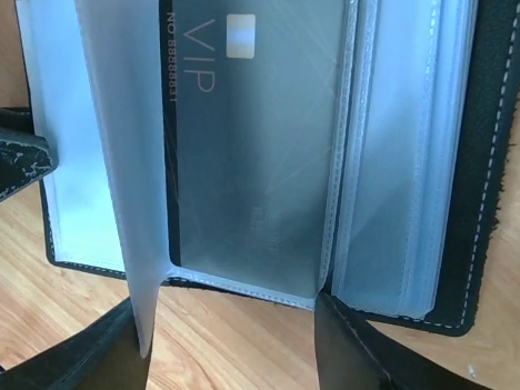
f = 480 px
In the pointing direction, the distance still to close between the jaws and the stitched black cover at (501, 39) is 3 centimetres.
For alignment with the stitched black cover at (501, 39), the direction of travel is right.
